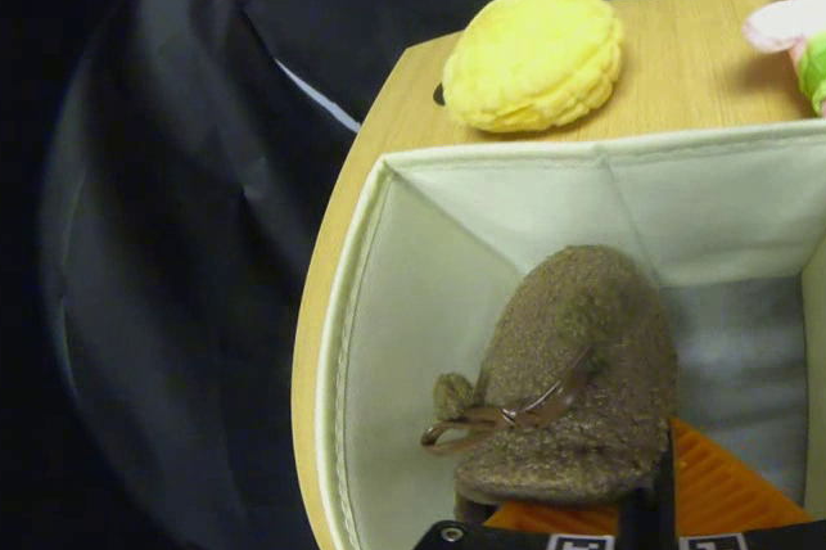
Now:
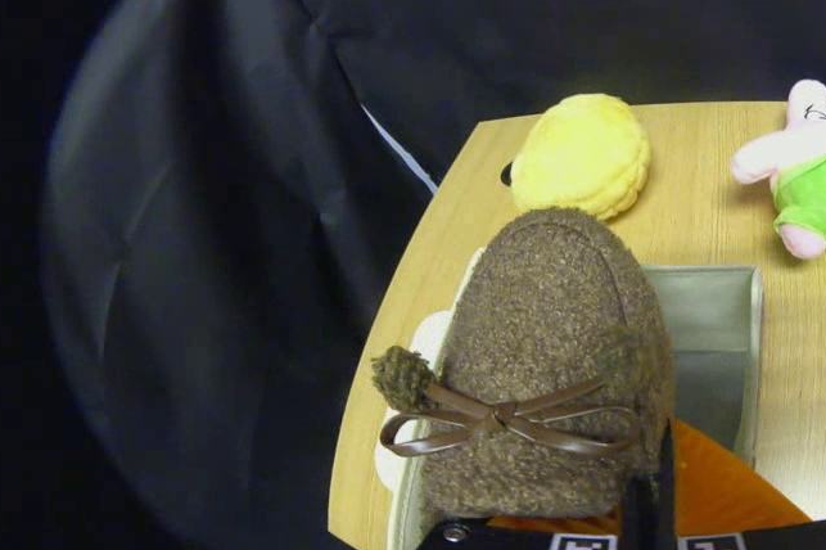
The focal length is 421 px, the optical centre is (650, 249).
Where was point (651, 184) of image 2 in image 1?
[629, 75]
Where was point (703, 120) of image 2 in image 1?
[677, 7]
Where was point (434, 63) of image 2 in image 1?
out of view
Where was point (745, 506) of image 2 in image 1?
on the gripper
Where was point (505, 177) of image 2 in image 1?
[438, 96]
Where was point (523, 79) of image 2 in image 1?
out of view
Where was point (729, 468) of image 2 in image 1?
on the gripper
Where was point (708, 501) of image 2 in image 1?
on the gripper
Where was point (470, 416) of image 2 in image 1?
on the gripper
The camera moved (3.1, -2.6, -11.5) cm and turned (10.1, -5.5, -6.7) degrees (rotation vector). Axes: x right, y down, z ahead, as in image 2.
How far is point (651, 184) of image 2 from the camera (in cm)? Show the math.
In image 1: (629, 75)
Lens distortion: too large to triangulate
Estimated depth ≈ 51.0 cm
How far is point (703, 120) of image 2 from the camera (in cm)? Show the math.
In image 1: (677, 7)
Lens distortion: too large to triangulate
Estimated depth ≈ 57.2 cm
